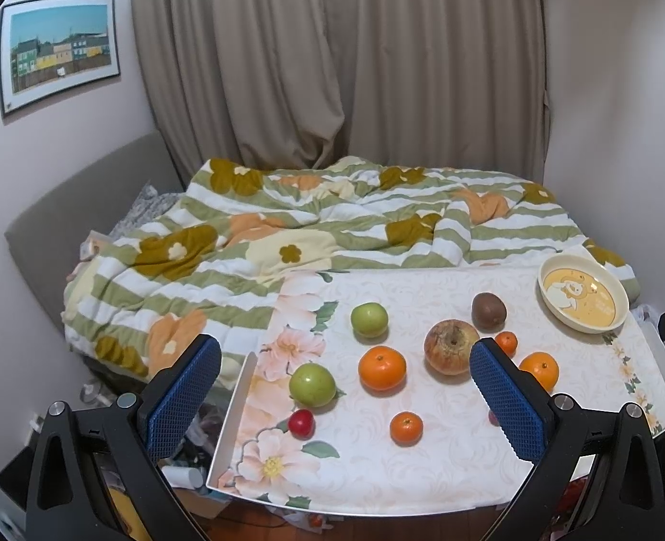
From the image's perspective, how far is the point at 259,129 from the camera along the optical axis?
1349 mm

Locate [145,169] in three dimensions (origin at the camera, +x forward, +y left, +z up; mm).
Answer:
(1257, 989, 507)

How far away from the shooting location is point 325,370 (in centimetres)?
34.3

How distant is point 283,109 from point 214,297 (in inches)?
39.64

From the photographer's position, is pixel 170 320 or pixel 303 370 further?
pixel 170 320

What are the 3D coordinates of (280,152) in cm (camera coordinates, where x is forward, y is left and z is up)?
(141.5, 26.9, 59.8)

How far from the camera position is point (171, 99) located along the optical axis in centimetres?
126.3

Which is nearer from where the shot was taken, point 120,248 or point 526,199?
point 120,248

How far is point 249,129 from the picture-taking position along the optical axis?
52.81 inches

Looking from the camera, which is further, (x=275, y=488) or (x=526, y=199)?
(x=526, y=199)

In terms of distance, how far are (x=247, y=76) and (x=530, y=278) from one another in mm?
1435

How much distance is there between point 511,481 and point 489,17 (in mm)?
1711

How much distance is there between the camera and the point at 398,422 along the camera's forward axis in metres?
0.288

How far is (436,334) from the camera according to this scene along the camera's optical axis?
342 mm

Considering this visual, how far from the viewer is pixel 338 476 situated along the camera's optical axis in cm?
26.9

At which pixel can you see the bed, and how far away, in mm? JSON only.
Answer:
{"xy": [253, 248], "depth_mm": 903}

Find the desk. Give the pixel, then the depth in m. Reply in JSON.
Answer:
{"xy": [397, 468], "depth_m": 0.267}

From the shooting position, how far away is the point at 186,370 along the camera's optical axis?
8.6 centimetres

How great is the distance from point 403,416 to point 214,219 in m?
0.972
